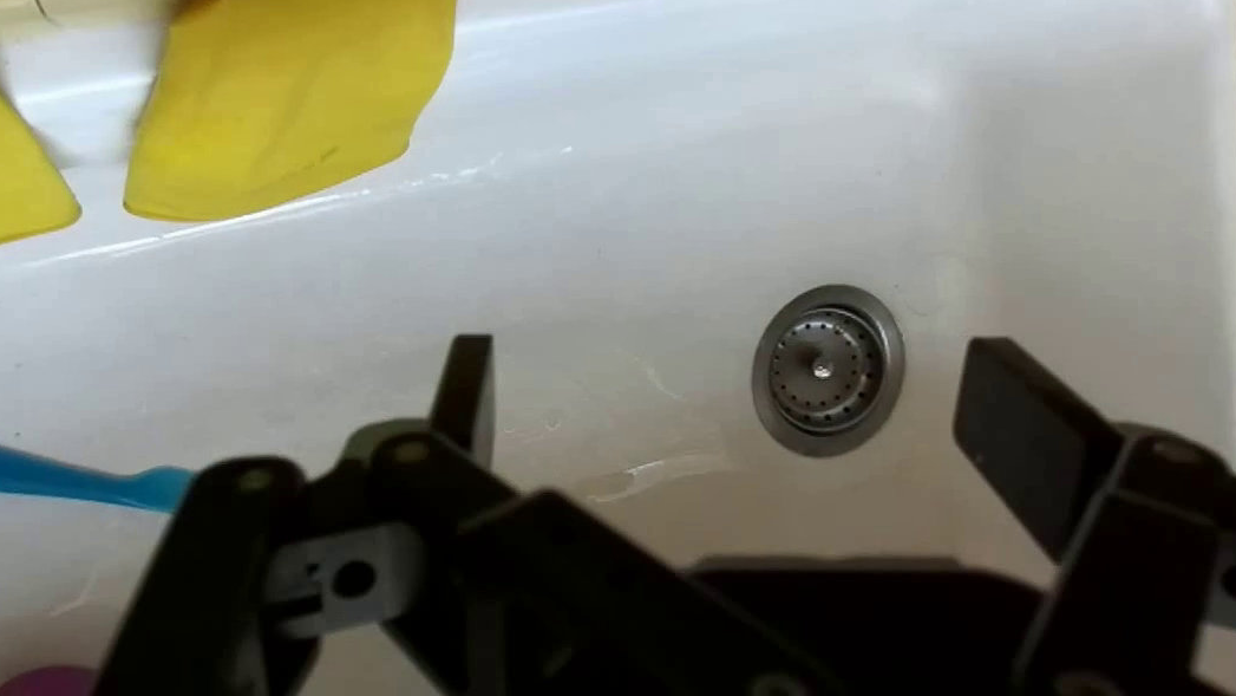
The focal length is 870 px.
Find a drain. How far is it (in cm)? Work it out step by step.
Location: (828, 366)
Opposite edges: (804, 453), (851, 286)
Size in the image = sqrt((851 - 804)^2 + (453 - 286)^2) = 173 px
Actual size: about 11.2 cm
Distance = focal length * actual size / size in the image = 870 * 11.2 / 173 = 56.3 cm
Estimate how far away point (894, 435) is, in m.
0.577
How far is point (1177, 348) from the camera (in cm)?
46.9
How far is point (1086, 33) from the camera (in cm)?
44.4
